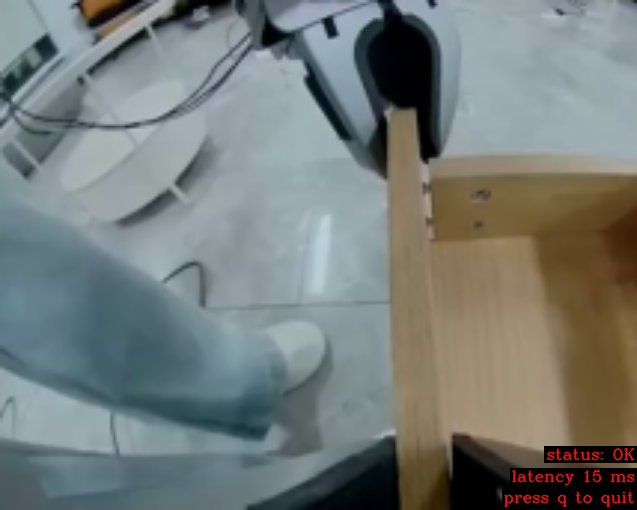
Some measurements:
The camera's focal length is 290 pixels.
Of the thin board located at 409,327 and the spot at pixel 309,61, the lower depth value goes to the thin board located at 409,327.
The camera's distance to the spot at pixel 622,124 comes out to 604 millimeters.
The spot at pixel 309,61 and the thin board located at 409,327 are 144 millimeters apart.
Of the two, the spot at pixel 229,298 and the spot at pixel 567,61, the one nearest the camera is the spot at pixel 229,298.
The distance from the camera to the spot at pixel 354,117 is 161 millimeters.
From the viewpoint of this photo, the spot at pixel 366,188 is 705 millimeters away.
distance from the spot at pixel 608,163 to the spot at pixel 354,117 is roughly 168 millimeters
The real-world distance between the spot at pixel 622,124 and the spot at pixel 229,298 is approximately 1277 millimeters.
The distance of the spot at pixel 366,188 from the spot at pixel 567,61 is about 1112 millimeters.
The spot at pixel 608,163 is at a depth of 129 millimeters.
